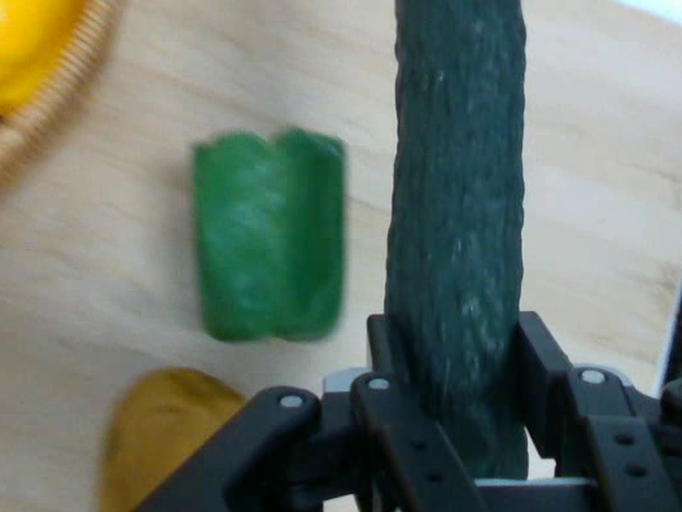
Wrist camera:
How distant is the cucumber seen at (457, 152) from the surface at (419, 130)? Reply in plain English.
The distance is about 0.4 in.
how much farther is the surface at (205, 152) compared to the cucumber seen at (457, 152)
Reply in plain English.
The surface at (205, 152) is farther by 4.1 in.
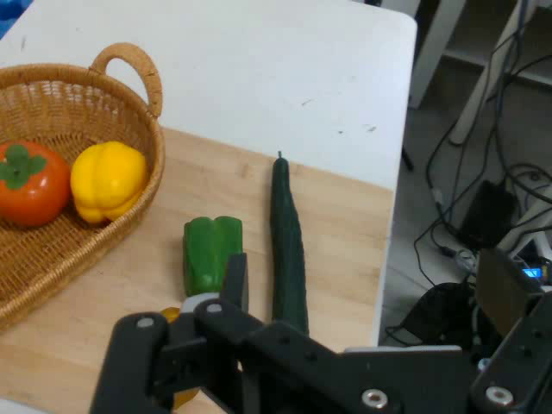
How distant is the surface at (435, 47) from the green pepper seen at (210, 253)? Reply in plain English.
The distance is about 52.6 in.
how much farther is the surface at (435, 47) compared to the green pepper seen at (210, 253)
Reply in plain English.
The surface at (435, 47) is farther by 43.1 in.
